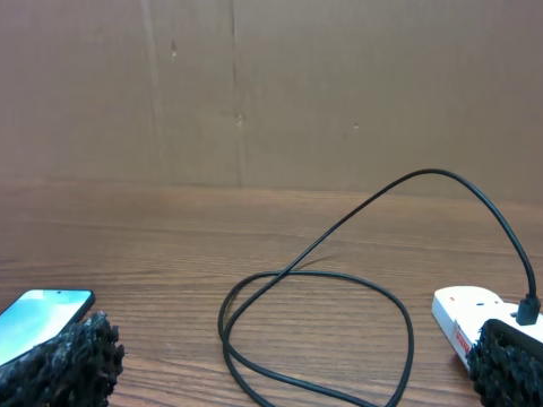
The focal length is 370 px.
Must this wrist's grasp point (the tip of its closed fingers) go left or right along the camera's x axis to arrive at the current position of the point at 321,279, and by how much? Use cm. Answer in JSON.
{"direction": "right", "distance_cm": 5.0}

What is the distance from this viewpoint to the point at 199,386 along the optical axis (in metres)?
0.295

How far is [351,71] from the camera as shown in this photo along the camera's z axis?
21.54 inches

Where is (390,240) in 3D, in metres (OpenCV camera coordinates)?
(0.159, 0.049, 0.475)

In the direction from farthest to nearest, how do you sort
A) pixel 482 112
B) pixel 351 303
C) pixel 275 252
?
pixel 482 112 → pixel 275 252 → pixel 351 303

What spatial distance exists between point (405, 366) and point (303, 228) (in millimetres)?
248

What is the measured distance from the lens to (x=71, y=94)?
2.136ft

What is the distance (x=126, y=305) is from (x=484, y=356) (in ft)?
1.199

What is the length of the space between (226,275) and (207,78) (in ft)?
1.091

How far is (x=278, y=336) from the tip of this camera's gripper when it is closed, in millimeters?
257

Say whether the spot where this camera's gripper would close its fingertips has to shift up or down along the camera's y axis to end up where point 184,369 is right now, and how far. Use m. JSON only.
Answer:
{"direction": "down", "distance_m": 0.103}

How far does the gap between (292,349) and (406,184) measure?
0.380m

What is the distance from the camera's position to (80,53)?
618 millimetres

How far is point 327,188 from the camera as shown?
631 mm

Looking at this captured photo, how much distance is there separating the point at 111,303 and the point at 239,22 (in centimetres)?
42.4

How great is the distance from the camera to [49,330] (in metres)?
0.346

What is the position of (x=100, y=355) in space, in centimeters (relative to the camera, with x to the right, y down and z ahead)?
(-4.0, 3.6, 8.9)

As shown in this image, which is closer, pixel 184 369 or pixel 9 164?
pixel 184 369

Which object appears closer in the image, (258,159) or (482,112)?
(482,112)

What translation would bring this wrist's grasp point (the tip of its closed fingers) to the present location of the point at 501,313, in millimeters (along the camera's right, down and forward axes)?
(170, 51, 173)

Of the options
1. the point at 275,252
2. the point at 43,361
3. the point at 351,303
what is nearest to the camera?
the point at 43,361

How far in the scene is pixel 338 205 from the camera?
0.576 metres

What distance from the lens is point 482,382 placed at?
0.289ft

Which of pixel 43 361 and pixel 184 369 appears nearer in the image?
pixel 43 361

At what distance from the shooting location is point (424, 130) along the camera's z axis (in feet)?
1.836

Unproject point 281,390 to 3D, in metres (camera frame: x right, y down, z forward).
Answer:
(0.008, 0.146, 0.286)

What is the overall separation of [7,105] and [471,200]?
81.8cm
